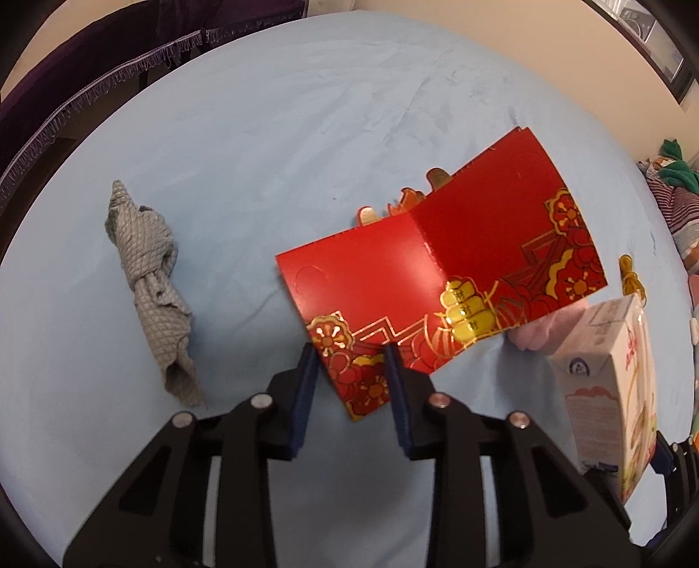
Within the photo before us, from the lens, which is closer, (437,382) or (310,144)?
(437,382)

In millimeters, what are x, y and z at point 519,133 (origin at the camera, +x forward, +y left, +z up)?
(83, -71, 64)

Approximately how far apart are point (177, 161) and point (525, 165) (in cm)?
22.7

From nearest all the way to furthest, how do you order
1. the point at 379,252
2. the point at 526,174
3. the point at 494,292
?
the point at 526,174 < the point at 494,292 < the point at 379,252

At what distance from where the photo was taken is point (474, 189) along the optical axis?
0.362 feet

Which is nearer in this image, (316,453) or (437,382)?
(316,453)

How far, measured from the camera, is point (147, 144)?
167mm

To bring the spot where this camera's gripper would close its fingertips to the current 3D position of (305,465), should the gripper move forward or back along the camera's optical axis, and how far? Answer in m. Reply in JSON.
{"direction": "back", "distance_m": 0.031}

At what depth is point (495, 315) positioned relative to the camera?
4.61 inches

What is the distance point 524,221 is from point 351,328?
92 mm

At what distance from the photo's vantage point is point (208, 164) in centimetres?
16.1

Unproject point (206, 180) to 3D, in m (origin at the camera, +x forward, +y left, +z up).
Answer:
(0.155, 0.099, 0.071)

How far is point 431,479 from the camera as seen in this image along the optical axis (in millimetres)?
102

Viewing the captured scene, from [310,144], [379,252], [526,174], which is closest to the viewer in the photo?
[526,174]

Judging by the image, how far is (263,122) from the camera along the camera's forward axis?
18.6 cm

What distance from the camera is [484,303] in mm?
121

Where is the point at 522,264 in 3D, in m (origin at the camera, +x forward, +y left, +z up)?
(0.100, -0.075, 0.009)

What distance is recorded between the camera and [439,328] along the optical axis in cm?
12.9

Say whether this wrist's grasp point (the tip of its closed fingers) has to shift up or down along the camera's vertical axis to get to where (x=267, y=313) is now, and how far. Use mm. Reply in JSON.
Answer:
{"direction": "up", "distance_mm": 20}

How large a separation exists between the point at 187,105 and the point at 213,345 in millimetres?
256

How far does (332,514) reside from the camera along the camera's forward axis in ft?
0.30

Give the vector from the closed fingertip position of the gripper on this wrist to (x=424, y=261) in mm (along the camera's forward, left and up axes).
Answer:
(8, -40, 47)

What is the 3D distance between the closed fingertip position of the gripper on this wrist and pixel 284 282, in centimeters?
5.0

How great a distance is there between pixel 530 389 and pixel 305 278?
0.481ft

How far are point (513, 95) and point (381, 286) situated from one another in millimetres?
481

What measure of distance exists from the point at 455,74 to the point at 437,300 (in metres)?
0.40
